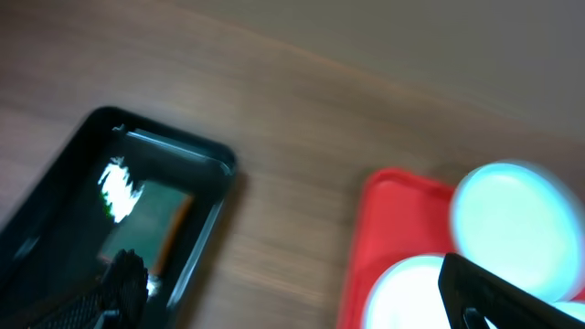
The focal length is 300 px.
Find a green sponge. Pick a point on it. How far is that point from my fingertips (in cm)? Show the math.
Where the fingertips would meet: at (288, 270), depth ≈ 9.5 cm
Green sponge: at (147, 215), depth ≈ 31.6 cm
Forward = object depth - fingertip depth = 31.6 - 9.5 = 22.1 cm
Right of the fingertips ≈ -15.2 cm
Down from the fingertips ≈ 1.9 cm
Distance = sqrt(forward^2 + right^2 + down^2) = sqrt(22.1^2 + (-15.2)^2 + 1.9^2) = 26.9 cm
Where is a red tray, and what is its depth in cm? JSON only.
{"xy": [370, 238], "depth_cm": 38.1}
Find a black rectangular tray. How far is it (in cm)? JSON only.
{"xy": [138, 164], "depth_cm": 37.2}
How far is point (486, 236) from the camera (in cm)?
39.6
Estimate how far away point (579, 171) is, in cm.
49.0
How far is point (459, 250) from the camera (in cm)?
39.0
